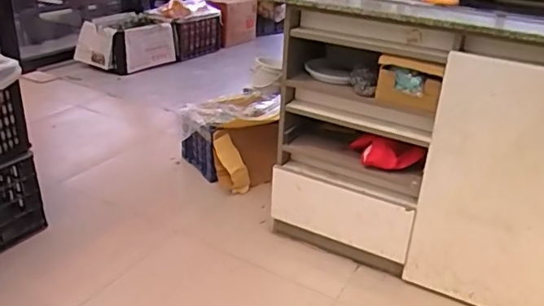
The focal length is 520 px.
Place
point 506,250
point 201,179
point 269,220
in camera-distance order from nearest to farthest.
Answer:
point 506,250
point 269,220
point 201,179

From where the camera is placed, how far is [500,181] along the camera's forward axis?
1.297m

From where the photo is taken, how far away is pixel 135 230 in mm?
1755

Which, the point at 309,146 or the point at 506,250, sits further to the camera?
the point at 309,146

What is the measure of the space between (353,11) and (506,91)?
41.8cm

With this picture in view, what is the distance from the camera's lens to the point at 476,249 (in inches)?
55.04

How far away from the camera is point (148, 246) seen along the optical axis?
65.61 inches

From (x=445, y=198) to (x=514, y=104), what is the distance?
1.024 feet

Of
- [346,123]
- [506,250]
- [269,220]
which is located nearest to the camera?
[506,250]

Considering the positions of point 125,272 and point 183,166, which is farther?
point 183,166

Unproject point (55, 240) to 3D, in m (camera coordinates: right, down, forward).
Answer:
(-0.686, 0.278, 1.647)

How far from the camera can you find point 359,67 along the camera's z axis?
143.5 centimetres

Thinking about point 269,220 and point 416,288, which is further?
point 269,220

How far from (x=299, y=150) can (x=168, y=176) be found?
0.638m

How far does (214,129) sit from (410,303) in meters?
0.917

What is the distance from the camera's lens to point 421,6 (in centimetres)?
148.5

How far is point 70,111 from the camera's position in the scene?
248.9 centimetres

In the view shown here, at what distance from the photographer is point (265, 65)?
233.5 cm

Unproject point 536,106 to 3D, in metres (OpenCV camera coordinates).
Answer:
(0.601, -0.106, 1.180)

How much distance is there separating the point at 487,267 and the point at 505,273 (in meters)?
0.046

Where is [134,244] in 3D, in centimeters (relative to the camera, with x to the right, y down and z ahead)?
(-44.0, 29.4, 166.4)

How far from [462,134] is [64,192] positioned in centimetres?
138.4

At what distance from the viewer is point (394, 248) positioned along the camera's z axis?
151.7 cm
